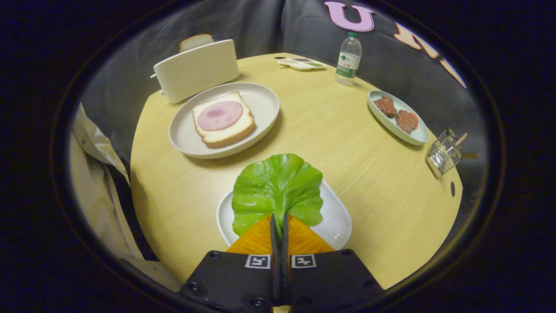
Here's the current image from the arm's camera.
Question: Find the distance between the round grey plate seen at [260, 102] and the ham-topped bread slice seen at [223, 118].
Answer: Around 9.1cm.

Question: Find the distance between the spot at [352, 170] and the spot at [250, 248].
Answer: Around 19.8cm.

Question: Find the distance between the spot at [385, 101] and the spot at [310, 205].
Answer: Around 39.5cm.

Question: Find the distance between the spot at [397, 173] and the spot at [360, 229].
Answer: Around 14.3cm.

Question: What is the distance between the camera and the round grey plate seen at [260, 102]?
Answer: Around 26.1cm.

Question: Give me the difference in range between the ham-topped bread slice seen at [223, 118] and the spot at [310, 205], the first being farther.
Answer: Around 6.1cm.

